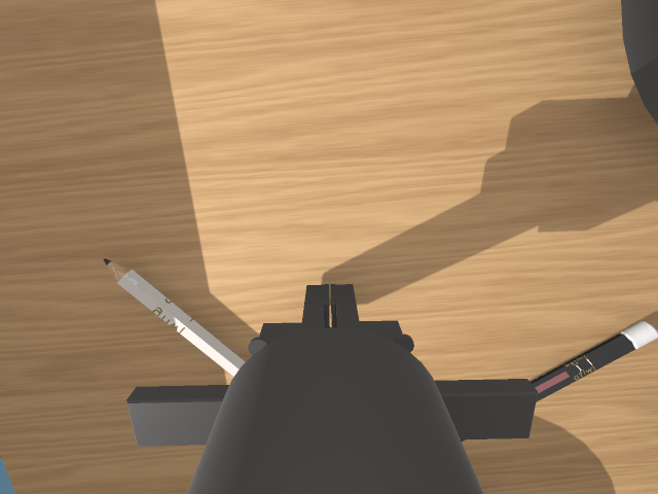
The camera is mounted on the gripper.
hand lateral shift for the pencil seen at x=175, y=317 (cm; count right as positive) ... -6.6
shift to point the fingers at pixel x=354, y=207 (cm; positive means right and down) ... [+1.0, -4.0]
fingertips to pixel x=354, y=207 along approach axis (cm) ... 0.5
